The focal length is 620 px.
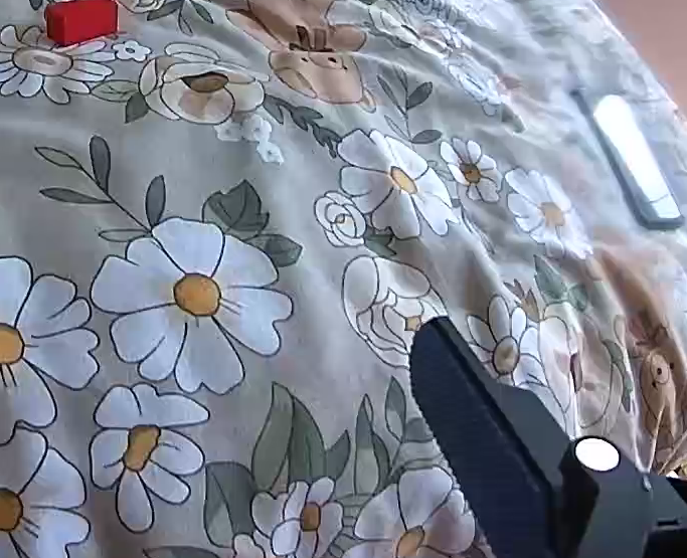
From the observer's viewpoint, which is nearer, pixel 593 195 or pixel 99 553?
pixel 99 553

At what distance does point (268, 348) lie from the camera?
0.844 feet

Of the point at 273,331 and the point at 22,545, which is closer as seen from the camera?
the point at 22,545

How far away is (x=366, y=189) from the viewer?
342mm

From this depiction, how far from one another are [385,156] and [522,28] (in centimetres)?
33.5

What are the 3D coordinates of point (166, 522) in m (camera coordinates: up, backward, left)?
(-0.094, -0.213, 0.060)

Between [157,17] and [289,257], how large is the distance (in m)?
0.20

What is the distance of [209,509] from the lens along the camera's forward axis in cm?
22.3

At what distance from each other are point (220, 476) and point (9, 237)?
0.13 meters

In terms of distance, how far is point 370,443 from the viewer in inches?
10.41

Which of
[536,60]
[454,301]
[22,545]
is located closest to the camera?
[22,545]

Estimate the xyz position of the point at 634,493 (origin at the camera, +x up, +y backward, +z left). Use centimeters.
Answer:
(-3.1, -7.7, -4.3)

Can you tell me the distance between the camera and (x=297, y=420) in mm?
251

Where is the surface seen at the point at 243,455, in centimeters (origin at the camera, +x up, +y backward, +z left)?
(-7.1, -23.6, 3.6)

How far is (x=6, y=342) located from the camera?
0.21m

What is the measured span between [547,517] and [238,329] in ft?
0.63

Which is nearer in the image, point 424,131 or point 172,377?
point 172,377

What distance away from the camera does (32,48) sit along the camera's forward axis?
0.30 m

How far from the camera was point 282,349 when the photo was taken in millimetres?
260

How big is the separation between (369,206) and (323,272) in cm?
6.2

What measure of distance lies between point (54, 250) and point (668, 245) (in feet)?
1.65

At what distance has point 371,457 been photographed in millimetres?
263

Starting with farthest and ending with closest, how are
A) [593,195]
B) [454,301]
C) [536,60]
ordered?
[536,60], [593,195], [454,301]
